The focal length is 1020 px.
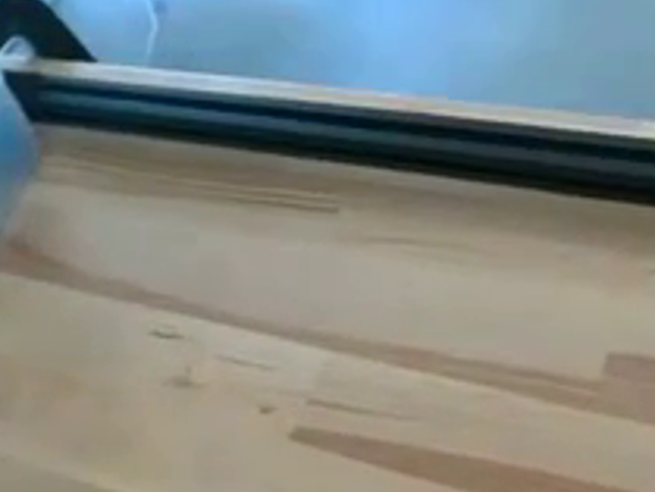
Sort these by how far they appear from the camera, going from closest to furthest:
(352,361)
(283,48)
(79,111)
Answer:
(352,361)
(79,111)
(283,48)

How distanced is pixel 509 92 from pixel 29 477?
4.575ft

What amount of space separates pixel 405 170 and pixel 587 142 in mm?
86

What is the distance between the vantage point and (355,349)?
43.6 centimetres

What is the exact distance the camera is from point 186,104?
1.837 ft

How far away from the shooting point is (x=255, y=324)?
46.4 centimetres

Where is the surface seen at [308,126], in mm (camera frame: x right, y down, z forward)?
(-8, -57, 512)

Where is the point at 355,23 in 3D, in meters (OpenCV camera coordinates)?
(0.059, -0.413, 1.981)

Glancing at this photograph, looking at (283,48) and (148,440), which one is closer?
(148,440)

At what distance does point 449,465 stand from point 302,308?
0.11 metres

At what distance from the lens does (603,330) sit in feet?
1.31

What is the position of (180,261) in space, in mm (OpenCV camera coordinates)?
(-70, 9, 504)

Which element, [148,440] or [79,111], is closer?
[148,440]

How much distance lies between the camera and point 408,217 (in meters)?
0.47

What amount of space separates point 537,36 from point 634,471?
1.52 m

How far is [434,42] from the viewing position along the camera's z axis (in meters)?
1.87

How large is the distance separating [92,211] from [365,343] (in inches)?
7.26

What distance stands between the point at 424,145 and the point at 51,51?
27.2cm

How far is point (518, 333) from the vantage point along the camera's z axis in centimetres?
41.2

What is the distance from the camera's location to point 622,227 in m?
0.42

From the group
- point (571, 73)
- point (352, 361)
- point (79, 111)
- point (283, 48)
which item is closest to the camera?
point (352, 361)

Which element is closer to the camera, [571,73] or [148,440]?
[148,440]

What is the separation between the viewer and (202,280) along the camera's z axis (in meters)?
0.49
